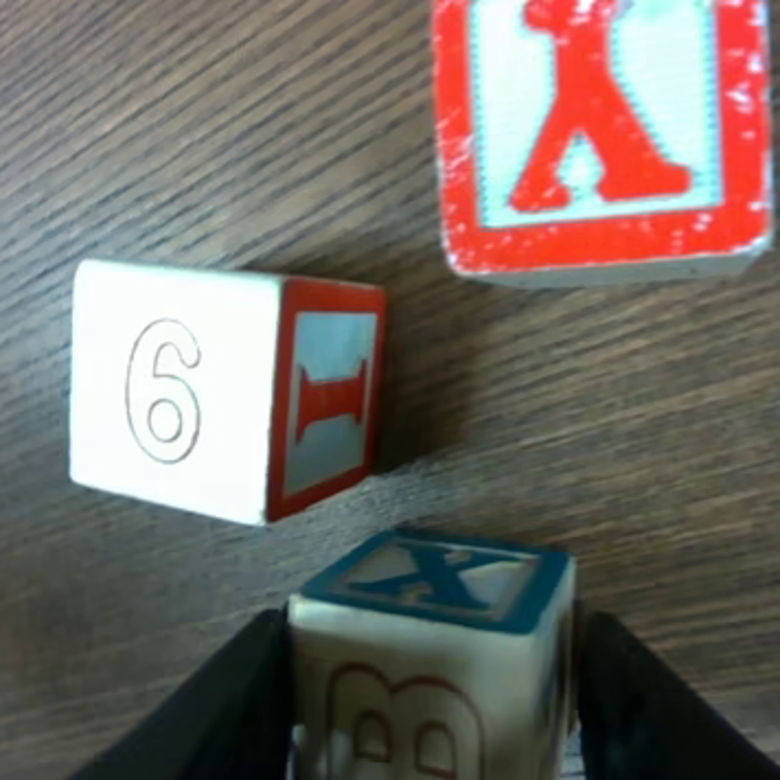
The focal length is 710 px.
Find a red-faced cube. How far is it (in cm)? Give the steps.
Position in the image: (603, 99)
Endpoints: (437, 139), (770, 139)
Span in pixels = 770 − 437 = 333 px
True span ≈ 3.1 cm
Depth = focal length × true span / span in pixels = 710 × 3.1 / 333 = 6.6 cm
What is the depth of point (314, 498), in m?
0.09
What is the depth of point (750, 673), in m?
0.09
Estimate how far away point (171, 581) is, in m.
0.13
